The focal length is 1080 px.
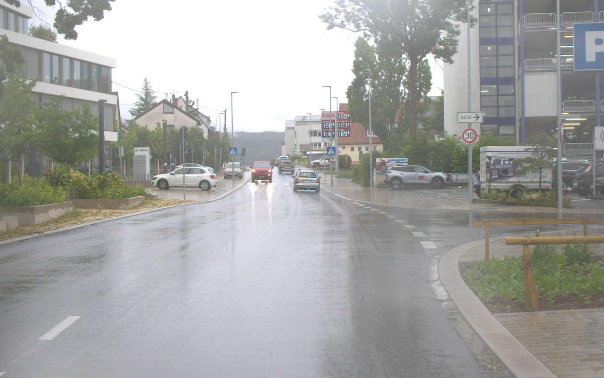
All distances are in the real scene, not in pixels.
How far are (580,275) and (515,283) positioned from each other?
1.79 m

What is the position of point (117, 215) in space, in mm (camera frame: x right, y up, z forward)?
(-5783, -944, 34121)

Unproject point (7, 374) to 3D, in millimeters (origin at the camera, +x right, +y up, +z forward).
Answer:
(-2134, -1370, 7855)

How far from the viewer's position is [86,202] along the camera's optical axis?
126 feet

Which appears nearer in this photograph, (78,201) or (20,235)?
(20,235)

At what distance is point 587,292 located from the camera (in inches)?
476

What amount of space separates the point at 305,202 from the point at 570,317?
191ft

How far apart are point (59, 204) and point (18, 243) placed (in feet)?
37.1

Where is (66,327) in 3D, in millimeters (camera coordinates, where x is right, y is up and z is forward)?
(-2203, -1330, 10172)

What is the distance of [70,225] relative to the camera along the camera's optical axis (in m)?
27.8

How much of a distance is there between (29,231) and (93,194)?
13735mm

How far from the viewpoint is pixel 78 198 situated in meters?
35.0

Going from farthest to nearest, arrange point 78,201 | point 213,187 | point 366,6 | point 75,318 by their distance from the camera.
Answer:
point 366,6, point 213,187, point 78,201, point 75,318

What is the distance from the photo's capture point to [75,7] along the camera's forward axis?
82.9ft

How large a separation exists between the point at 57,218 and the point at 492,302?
20113 millimetres

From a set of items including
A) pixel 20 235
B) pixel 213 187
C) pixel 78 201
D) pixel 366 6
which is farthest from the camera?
pixel 366 6

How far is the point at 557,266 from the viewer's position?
549 inches

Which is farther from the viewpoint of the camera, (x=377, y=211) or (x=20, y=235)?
(x=377, y=211)

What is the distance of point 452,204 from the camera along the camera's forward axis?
137ft

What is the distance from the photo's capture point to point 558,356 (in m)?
8.68

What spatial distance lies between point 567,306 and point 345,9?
66.7m

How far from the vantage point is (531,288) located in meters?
12.5
